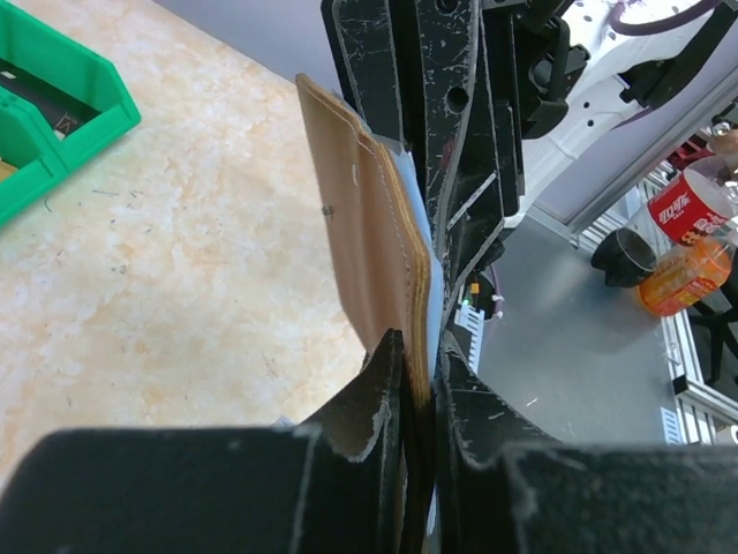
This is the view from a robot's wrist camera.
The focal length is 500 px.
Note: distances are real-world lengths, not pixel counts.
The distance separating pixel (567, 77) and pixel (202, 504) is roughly 34.6 centimeters.
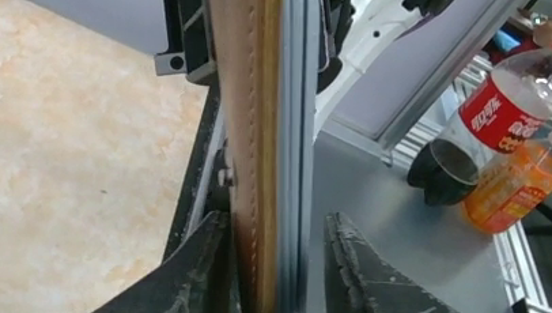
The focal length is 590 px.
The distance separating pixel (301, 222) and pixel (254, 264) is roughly 1.3 centimeters.
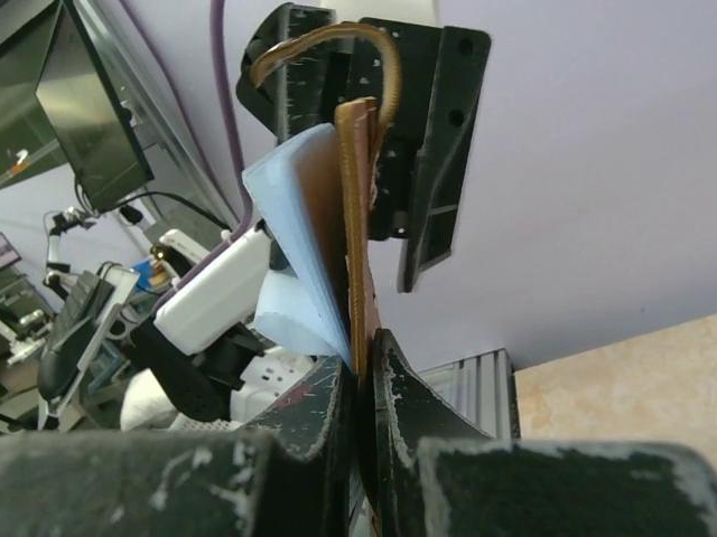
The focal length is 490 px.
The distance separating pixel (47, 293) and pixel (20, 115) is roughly 157.3 centimeters.
